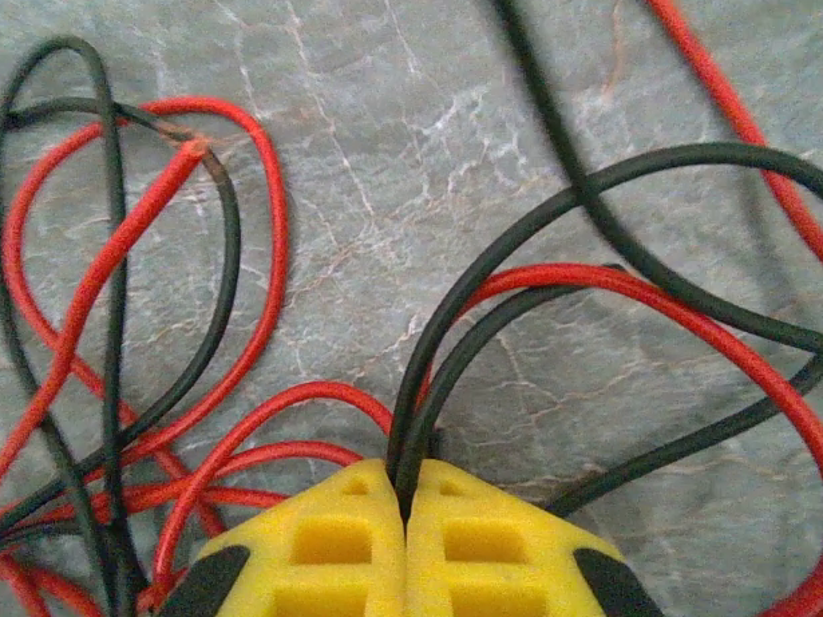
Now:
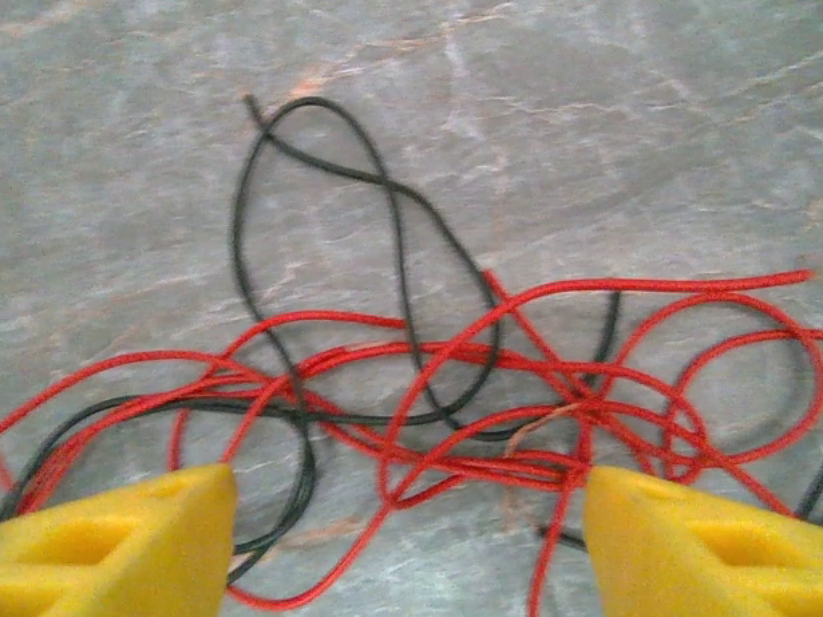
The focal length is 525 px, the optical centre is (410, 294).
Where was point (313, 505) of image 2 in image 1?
hidden
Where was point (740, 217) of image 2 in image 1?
out of view
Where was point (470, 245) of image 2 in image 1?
[567, 75]
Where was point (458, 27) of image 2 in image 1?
out of view
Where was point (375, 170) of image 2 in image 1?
out of view
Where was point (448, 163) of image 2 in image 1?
out of view
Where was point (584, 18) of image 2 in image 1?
out of view
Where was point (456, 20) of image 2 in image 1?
out of view
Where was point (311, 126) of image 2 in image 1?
out of view
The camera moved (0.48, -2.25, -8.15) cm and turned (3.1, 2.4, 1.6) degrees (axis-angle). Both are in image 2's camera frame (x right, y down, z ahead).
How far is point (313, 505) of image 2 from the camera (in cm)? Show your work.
Match in image 1: hidden, so can't triangulate
Depth ~ 18.8 cm
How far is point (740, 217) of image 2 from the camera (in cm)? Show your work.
Match in image 1: out of view, so can't triangulate
Depth ~ 18.1 cm
